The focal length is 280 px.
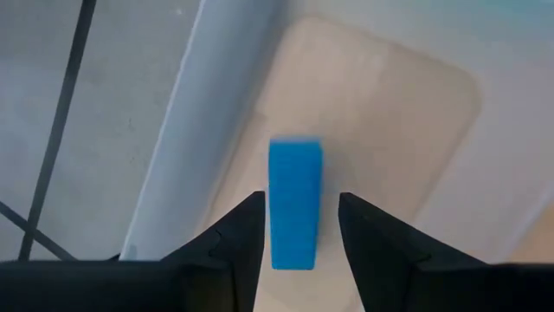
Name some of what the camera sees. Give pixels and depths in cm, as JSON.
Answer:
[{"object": "blue bar", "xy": [294, 204], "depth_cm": 13.5}]

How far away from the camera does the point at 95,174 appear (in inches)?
51.39

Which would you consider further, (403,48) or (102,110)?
(102,110)

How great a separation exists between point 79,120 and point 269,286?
1.46 m

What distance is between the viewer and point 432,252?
0.06 meters

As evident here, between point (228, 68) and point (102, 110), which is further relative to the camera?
point (102, 110)

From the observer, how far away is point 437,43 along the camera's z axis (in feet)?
0.44

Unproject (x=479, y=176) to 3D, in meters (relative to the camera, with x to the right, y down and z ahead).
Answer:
(0.099, 0.009, 0.138)

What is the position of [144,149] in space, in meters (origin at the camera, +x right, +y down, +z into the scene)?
(-0.577, -0.040, 1.200)

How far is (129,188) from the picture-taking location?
49.53 inches

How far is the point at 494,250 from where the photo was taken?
0.14m

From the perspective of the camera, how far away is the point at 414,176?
0.15 meters

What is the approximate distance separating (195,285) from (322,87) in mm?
131

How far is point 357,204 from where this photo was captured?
3.65 inches

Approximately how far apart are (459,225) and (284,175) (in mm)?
95

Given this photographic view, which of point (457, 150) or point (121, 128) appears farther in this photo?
point (121, 128)

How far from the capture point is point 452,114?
0.14 meters

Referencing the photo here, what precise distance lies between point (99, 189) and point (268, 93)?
1.44 metres
